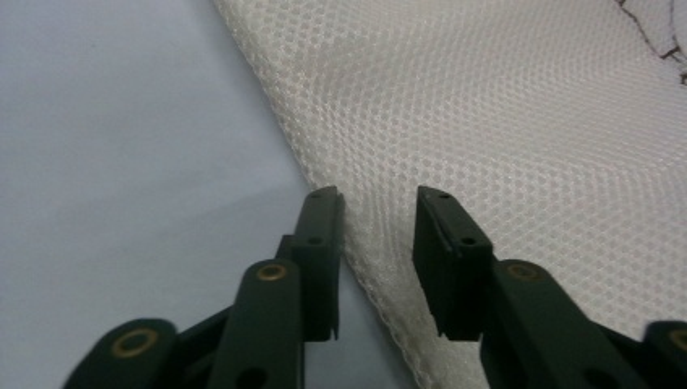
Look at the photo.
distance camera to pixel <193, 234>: 10.8 cm.
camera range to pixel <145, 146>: 11.1 cm.
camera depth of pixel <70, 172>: 10.4 cm.
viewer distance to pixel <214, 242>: 11.0 cm.
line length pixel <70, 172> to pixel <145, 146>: 2.2 cm.
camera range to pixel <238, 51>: 11.7 cm.
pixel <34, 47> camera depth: 11.1 cm.
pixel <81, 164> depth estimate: 10.5 cm.
